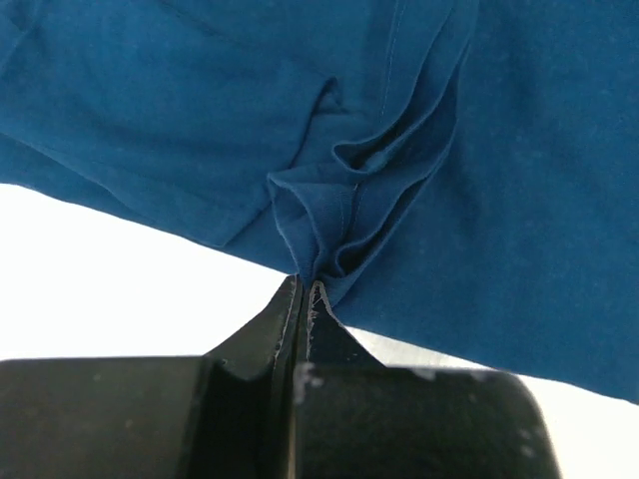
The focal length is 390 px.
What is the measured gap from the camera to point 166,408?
1.20 inches

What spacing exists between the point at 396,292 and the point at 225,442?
17.2 centimetres

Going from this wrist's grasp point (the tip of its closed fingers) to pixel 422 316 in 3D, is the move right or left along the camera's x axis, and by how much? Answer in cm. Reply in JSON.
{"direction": "right", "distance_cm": 6.1}

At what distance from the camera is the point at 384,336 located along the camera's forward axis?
0.696 ft

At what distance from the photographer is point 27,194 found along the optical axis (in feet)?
0.847

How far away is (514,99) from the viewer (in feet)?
0.690

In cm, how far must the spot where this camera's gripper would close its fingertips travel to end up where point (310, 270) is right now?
0.8

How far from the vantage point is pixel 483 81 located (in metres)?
0.209

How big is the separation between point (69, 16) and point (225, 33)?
10.0cm

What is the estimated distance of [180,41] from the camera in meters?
0.221

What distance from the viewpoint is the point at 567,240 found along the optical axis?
8.11 inches

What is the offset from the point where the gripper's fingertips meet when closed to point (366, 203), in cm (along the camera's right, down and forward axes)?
(2.9, -3.6, 4.3)

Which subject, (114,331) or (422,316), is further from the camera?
(114,331)

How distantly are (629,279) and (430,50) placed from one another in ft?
0.524

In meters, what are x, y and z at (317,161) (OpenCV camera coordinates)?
(0.000, -0.045, 0.214)

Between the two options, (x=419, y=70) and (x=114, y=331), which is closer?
(x=419, y=70)

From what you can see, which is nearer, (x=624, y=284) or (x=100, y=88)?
(x=624, y=284)

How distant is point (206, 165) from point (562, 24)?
20.5cm

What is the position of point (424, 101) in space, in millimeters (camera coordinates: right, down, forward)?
(56, -73, 202)

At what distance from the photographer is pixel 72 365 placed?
0.033 meters

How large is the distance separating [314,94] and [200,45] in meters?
0.072

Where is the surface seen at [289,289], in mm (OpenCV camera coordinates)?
(-9, 16, 129)

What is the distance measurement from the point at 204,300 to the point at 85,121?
127mm

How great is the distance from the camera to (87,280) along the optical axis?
0.816 ft

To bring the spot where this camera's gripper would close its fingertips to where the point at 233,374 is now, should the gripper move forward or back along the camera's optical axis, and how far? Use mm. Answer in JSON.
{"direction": "back", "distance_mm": 110}
